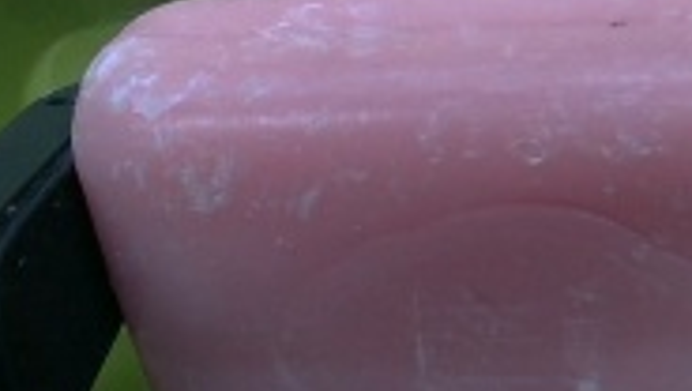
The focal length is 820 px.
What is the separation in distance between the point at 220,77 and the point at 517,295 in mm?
32

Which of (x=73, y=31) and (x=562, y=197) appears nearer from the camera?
(x=562, y=197)

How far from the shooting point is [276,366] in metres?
0.080

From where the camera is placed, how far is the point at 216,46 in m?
0.072

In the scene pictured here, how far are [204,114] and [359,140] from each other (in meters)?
0.013

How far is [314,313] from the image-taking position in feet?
0.249

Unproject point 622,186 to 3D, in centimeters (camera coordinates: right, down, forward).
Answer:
(2.2, -0.1, 6.5)

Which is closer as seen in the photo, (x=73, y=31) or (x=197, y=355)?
(x=197, y=355)

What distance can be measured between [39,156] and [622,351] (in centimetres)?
5.7

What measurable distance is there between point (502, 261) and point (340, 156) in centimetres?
1.7

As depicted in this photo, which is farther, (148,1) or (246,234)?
(148,1)

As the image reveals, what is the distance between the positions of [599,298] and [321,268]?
0.080ft

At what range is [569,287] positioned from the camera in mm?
71

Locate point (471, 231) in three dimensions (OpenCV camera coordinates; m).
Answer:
(0.011, 0.003, 0.069)

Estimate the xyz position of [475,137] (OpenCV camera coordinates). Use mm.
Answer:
(11, -5, 65)

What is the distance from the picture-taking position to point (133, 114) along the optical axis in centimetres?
7.1

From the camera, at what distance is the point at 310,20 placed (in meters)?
0.073

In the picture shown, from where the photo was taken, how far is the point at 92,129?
7.3 cm

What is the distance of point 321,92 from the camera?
67 millimetres

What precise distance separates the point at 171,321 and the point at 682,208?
4.8cm

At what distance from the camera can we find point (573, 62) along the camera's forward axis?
65mm
